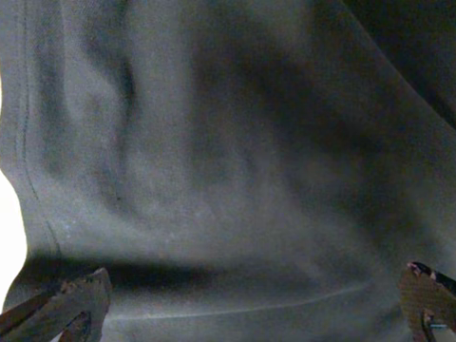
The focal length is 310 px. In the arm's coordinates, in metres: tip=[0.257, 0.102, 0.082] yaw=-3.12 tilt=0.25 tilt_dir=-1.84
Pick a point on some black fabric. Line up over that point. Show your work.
Black fabric: at (236, 164)
Spot straight below the gripper: (243, 192)
Gap right in the picture ≈ -0.004 m
Gap up in the picture ≈ 0.017 m
Picture right, in the arm's axes = (cos(yaw), sin(yaw)) = (cos(-3.12), sin(-3.12)) = (-1.000, -0.022)
Picture up, in the arm's axes = (-sin(yaw), cos(yaw)) = (0.022, -1.000)
Move = gap right × picture right + gap up × picture up = -0.004 × (-1.000, -0.022) + 0.017 × (0.022, -1.000) = (0.004, -0.017) m
Goal = tip + move = (0.257, 0.102) + (0.004, -0.017) = (0.261, 0.085) m
Distance to move = √(0.004² + (-0.017)²) = 0.017 m
Already lined up (within 0.02 m)? 0.017 < 0.02, so yes
